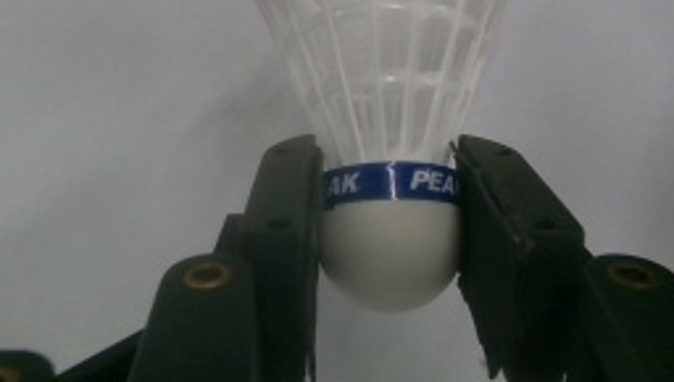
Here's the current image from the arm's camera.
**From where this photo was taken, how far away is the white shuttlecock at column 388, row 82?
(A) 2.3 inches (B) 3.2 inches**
B

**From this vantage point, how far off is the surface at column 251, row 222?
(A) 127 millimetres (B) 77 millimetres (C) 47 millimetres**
B

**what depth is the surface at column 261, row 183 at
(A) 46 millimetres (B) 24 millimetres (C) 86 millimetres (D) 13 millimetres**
C

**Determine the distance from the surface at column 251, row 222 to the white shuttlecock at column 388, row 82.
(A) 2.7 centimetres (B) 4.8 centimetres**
A

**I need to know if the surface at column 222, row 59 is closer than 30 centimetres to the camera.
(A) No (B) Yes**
B

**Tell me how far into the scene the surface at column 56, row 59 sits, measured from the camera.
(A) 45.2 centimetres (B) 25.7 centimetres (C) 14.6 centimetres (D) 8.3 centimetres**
C

